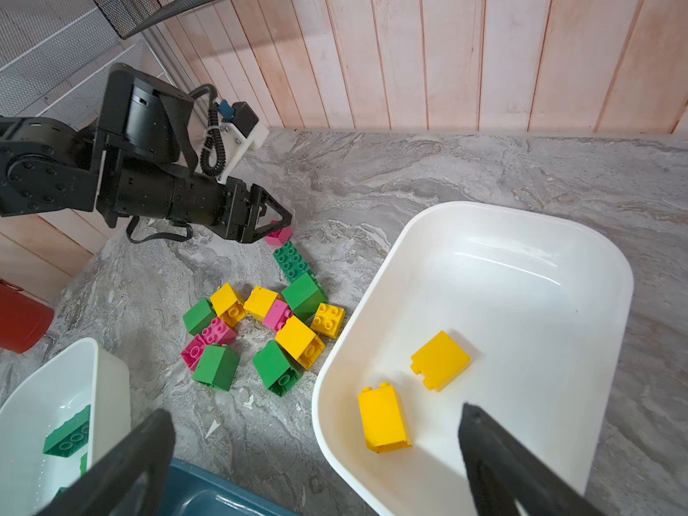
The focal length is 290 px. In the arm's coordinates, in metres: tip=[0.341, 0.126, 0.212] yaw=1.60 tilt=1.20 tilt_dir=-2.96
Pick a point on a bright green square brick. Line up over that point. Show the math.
Bright green square brick: pixel (279, 370)
Spot straight below the gripper: (400, 479)
Offset right in the image ≈ -0.101 m
Offset up in the image ≈ 0.088 m
Image right, in the arm's axes = (cos(yaw), sin(yaw)) = (cos(1.60), sin(1.60)) = (-0.029, 1.000)
Image up, in the arm's axes = (-sin(yaw), cos(yaw)) = (-1.000, -0.029)
Move = offset right × image right + offset up × image up = -0.101 × (-0.029, 1.000) + 0.088 × (-1.000, -0.029) = (-0.085, -0.104) m
Goal = tip + move = (0.341, 0.126) + (-0.085, -0.104) = (0.256, 0.022) m
Length of the move = √((-0.085)² + (-0.104)²) = 0.134 m
Lined up before the move (within 0.02 m)? 0.134 ≥ 0.02, so no
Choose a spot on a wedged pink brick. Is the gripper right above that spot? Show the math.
Wedged pink brick: pixel (218, 334)
Spot straight below the gripper: (400, 479)
Offset right in the image ≈ -0.199 m
Offset up in the image ≈ 0.150 m
Image right, in the arm's axes = (cos(yaw), sin(yaw)) = (cos(1.60), sin(1.60)) = (-0.029, 1.000)
Image up, in the arm's axes = (-sin(yaw), cos(yaw)) = (-1.000, -0.029)
Move = offset right × image right + offset up × image up = -0.199 × (-0.029, 1.000) + 0.150 × (-1.000, -0.029) = (-0.144, -0.203) m
Goal = tip + move = (0.341, 0.126) + (-0.144, -0.203) = (0.197, -0.077) m
Length of the move = √((-0.144)² + (-0.203)²) = 0.249 m
Lined up (within 0.02 m)? 0.249 ≥ 0.02, so no
